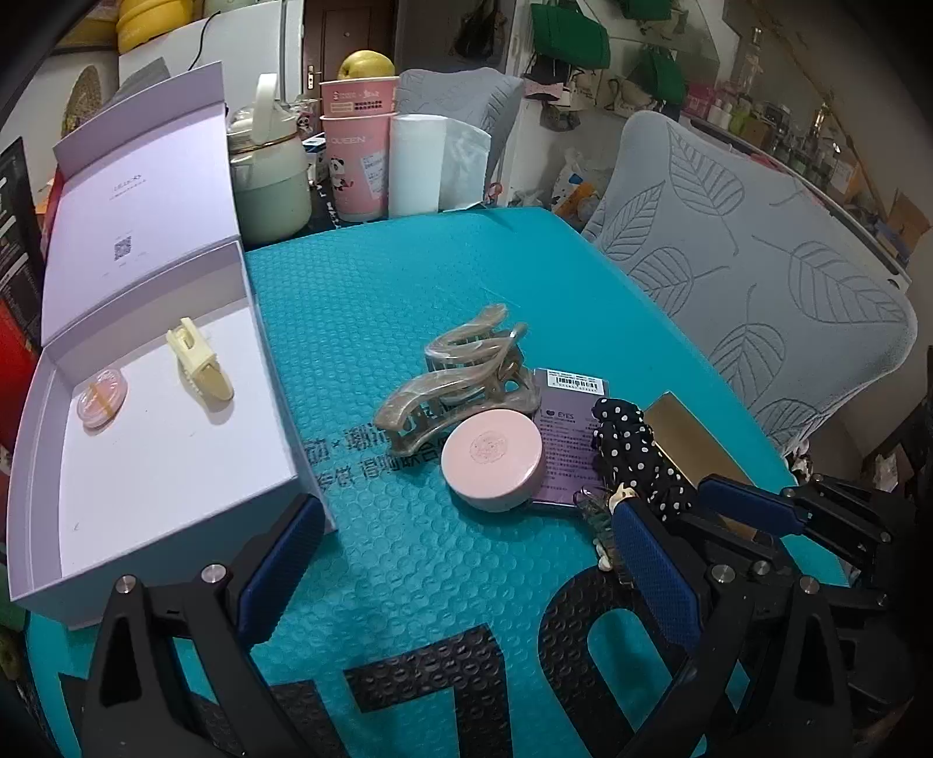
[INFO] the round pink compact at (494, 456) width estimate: 4.8 cm
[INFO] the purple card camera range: 19.7 cm
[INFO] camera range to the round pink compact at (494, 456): 16.3 cm
